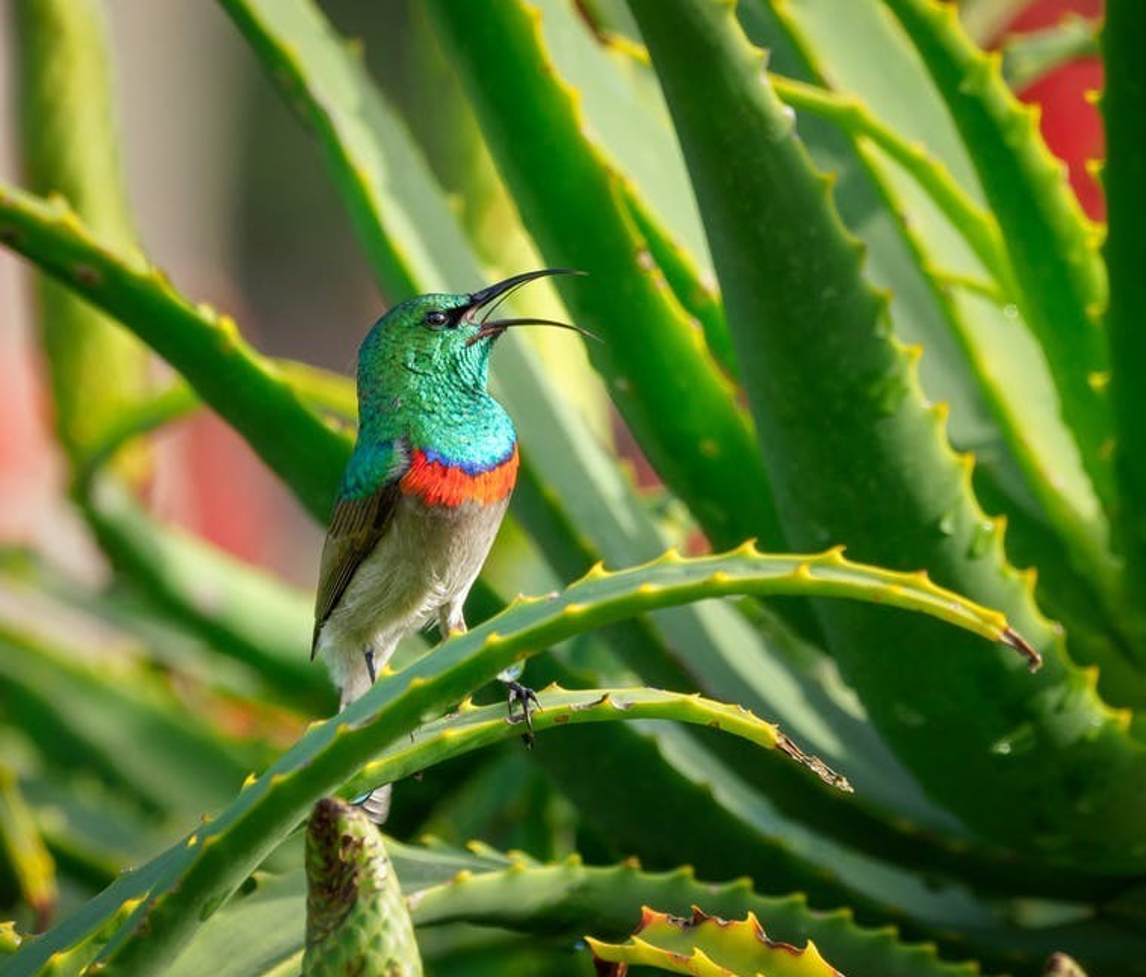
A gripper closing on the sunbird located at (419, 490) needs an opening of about three centimetres.
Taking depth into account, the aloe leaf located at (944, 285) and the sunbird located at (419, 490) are twelve centimetres apart.
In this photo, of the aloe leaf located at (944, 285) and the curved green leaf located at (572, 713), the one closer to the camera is the curved green leaf.
